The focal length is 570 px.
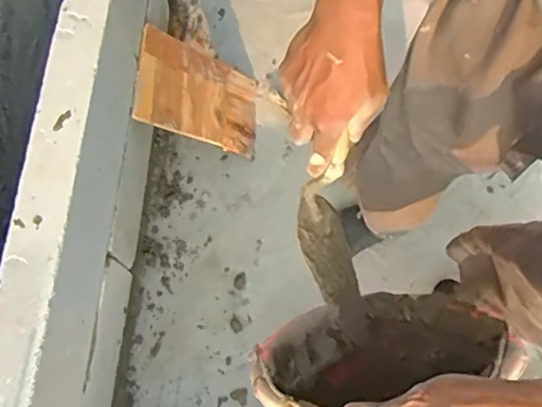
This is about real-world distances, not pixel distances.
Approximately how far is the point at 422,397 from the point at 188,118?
2.543ft

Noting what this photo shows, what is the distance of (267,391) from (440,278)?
2.428 feet

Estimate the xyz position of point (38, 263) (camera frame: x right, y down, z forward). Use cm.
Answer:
(-29.3, 7.6, 70.6)

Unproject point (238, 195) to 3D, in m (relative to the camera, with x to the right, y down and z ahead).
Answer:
(-0.069, -0.018, 1.210)

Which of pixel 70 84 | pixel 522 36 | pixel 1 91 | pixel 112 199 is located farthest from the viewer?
pixel 1 91

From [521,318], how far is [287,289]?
474 millimetres

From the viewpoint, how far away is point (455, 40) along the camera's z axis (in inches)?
22.34

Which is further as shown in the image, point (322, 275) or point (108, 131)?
point (108, 131)

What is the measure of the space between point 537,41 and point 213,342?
32.12 inches

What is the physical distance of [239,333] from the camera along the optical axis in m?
1.14

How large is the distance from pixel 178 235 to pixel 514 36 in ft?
2.66

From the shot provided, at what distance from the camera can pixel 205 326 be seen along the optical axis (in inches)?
44.54

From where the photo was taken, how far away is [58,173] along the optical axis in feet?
2.46

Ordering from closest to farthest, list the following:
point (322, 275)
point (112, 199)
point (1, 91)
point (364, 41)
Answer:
point (364, 41)
point (322, 275)
point (112, 199)
point (1, 91)

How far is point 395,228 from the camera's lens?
106.0 cm

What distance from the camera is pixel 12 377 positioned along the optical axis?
0.67m

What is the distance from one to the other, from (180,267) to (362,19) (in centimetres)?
80.5

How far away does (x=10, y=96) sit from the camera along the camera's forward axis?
61.28 inches

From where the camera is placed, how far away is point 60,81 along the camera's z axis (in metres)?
0.79

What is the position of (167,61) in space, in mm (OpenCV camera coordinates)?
(-197, -272, 1076)

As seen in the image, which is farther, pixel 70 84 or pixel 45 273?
pixel 70 84

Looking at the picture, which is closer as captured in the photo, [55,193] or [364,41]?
[364,41]

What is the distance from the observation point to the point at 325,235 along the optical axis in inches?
23.06
